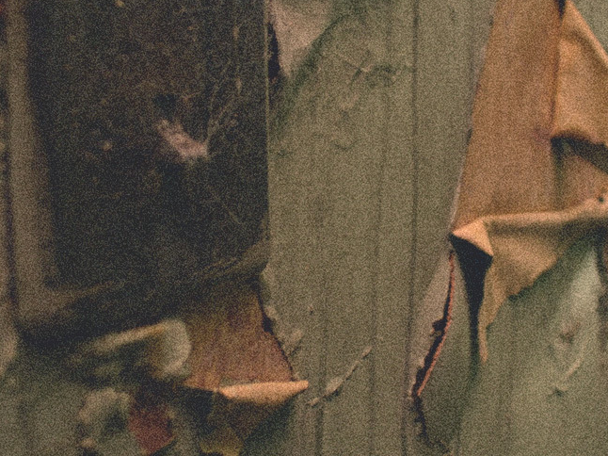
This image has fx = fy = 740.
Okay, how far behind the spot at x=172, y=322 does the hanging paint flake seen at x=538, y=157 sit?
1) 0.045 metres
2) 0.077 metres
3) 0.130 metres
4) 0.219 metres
1) 0.045 metres
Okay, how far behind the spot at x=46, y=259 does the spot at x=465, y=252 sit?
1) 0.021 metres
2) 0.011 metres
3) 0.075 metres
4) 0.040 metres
4) 0.040 metres
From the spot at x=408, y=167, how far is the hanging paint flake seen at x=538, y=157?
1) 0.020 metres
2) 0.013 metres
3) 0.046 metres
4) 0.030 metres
4) 0.030 metres
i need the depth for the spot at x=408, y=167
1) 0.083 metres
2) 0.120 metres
1) 0.083 metres
